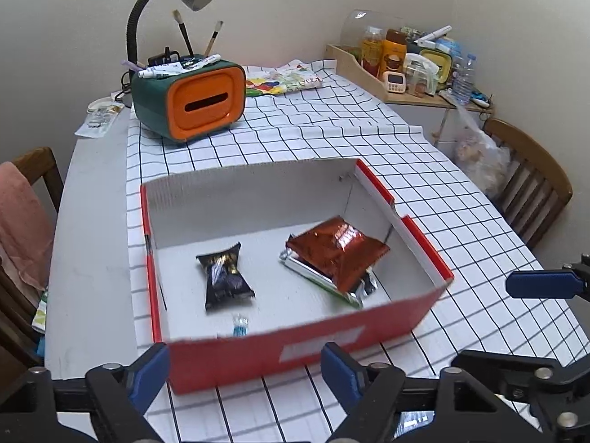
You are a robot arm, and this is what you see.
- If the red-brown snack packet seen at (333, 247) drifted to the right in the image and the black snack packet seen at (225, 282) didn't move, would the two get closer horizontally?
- No
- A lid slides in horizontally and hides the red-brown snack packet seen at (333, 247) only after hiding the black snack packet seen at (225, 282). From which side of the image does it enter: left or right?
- Left
